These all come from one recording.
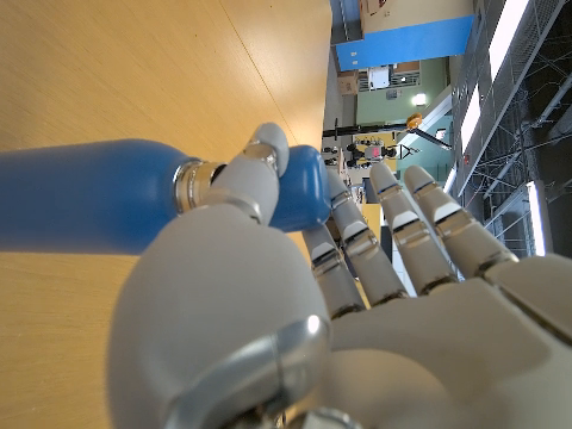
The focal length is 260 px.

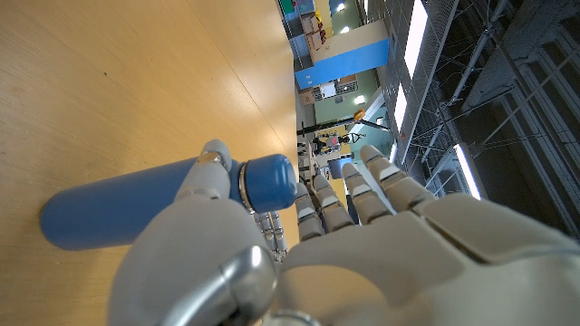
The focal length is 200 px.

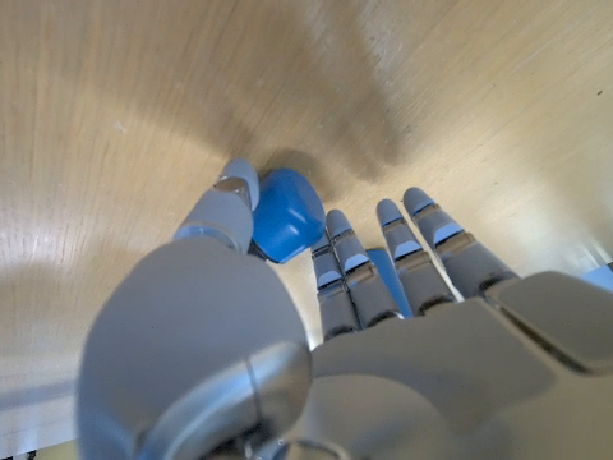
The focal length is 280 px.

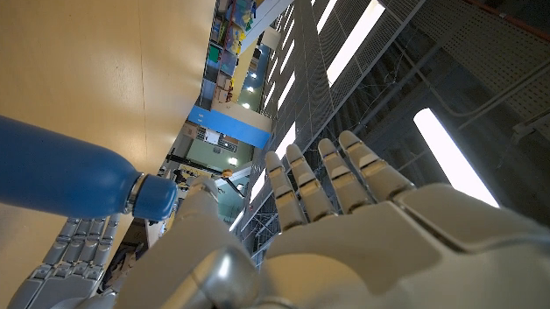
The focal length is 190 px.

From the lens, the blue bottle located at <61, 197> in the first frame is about 16 centimetres away.
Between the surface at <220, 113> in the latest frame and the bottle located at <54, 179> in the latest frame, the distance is 558 centimetres.
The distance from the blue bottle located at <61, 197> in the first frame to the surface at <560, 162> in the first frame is 507 centimetres.
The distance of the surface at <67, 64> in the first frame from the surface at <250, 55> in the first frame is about 42 centimetres.
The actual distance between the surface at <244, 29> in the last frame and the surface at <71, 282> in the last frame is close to 450 centimetres.
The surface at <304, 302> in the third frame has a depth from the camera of 36 centimetres.
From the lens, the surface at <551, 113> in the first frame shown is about 334 centimetres away.
